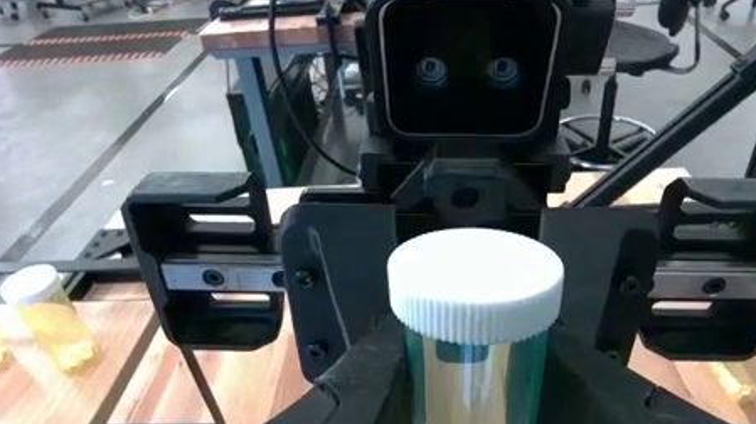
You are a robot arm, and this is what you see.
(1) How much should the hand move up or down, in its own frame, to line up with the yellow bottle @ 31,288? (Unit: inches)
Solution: down: 2.4 inches
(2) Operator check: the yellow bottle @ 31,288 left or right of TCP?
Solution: left
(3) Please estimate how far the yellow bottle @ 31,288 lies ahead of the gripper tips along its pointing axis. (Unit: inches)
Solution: 6.3 inches
